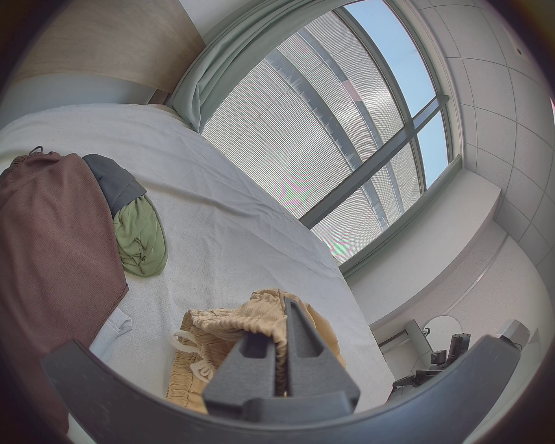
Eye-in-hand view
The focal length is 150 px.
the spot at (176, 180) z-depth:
0.39m
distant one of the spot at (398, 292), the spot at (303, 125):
the spot at (398, 292)
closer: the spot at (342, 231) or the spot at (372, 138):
the spot at (372, 138)
